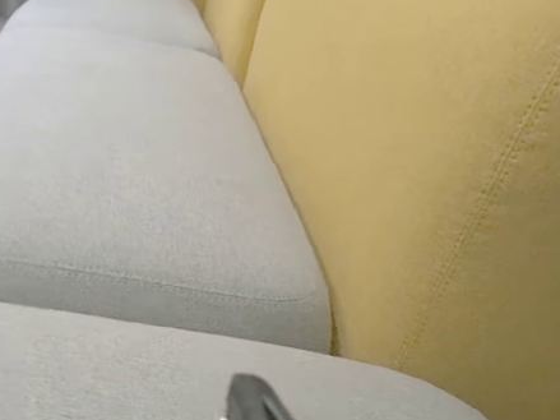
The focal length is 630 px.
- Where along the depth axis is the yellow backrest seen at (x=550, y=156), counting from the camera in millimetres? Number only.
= 535
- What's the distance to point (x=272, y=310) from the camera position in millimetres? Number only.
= 615
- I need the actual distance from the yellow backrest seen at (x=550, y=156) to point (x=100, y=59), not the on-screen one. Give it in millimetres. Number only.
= 857
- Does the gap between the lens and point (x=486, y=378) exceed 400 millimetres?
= yes
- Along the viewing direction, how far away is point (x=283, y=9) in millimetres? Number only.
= 1314
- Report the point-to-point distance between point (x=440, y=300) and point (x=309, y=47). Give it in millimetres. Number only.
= 585
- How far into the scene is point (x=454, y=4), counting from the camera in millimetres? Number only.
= 655
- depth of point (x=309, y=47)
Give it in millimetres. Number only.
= 1068
